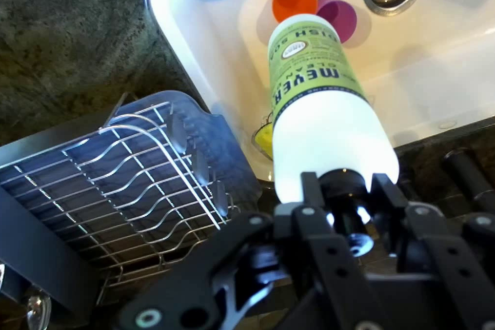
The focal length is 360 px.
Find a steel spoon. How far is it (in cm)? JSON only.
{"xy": [38, 312], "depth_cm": 56.5}
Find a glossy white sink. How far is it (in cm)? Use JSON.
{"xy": [450, 56], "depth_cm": 71.5}
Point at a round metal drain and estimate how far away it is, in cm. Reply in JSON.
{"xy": [392, 5], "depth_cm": 69.3}
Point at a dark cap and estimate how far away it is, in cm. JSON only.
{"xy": [345, 182], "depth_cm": 16.1}
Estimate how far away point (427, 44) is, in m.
0.725
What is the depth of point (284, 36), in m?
0.259
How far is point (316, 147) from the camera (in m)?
0.169
